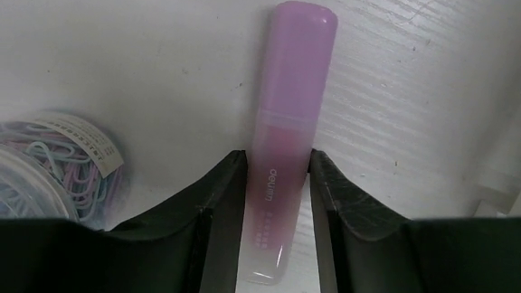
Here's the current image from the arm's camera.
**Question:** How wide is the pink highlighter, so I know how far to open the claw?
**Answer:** around 2.3 cm

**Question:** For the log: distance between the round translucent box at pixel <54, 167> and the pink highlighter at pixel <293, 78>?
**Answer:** around 8.2 cm

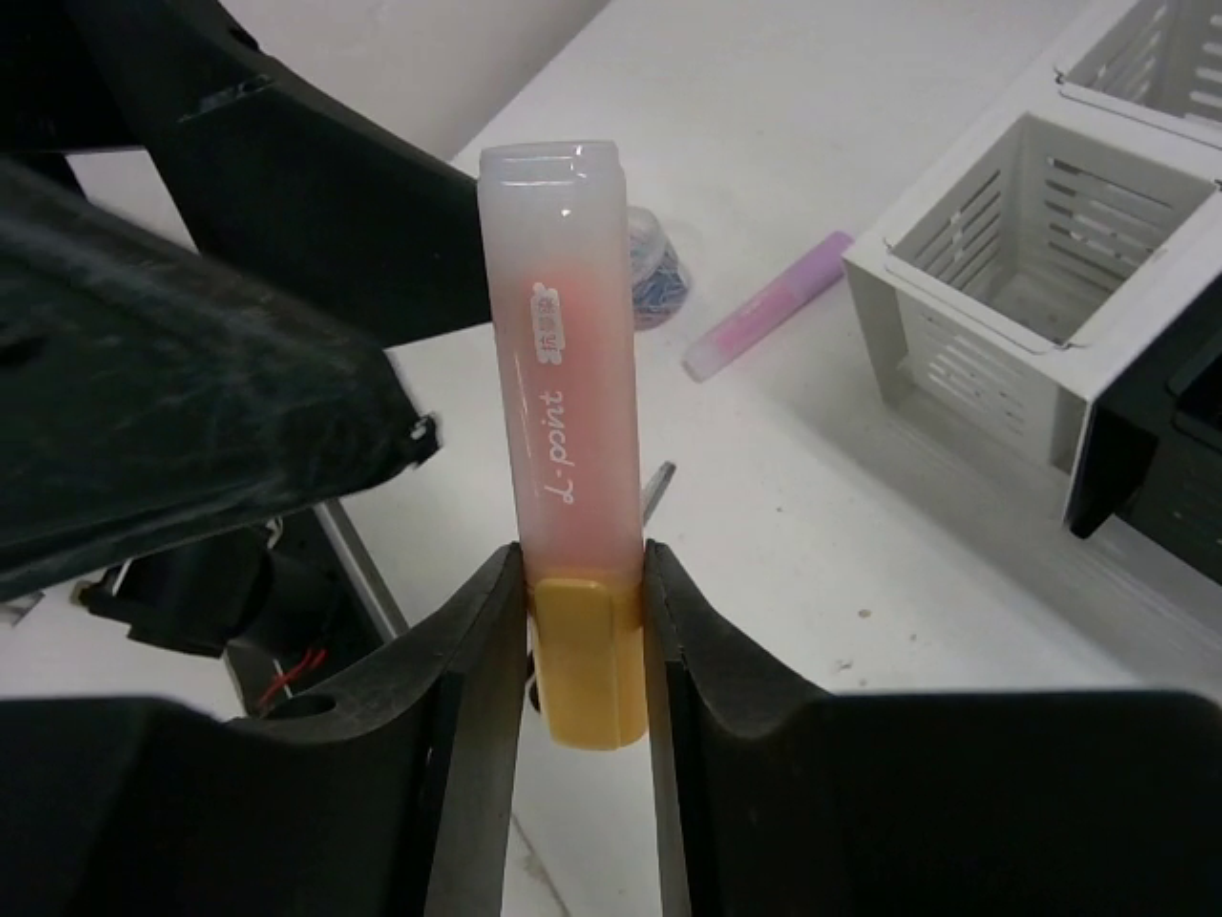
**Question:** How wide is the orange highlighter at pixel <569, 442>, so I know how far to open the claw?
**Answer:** around 2.2 cm

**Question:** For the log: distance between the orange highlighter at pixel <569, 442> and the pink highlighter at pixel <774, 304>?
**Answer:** around 34.0 cm

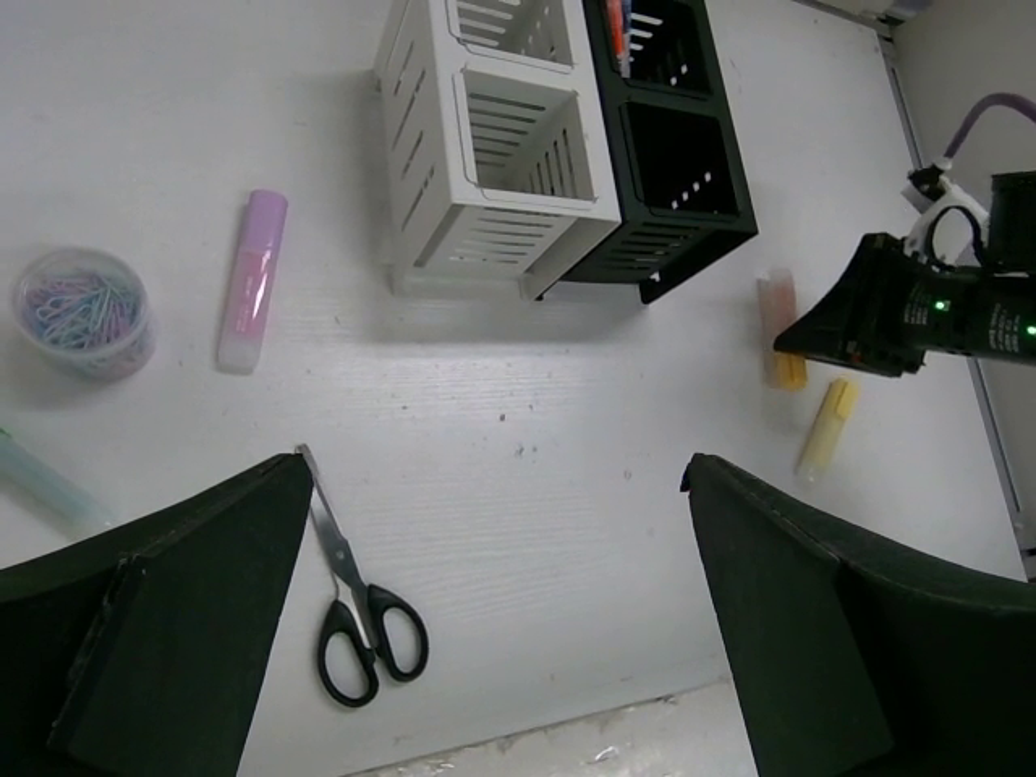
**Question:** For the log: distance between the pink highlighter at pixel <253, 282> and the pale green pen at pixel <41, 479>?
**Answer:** around 15.7 cm

